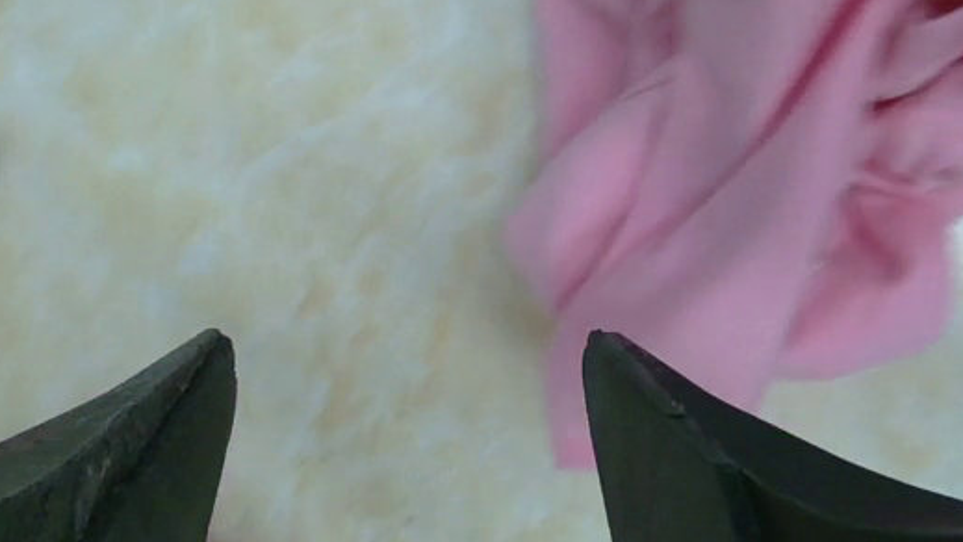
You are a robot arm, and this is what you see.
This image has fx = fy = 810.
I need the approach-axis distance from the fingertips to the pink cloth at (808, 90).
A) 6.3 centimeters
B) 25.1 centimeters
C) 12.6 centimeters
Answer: A) 6.3 centimeters
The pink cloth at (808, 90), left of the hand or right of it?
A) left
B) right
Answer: B) right
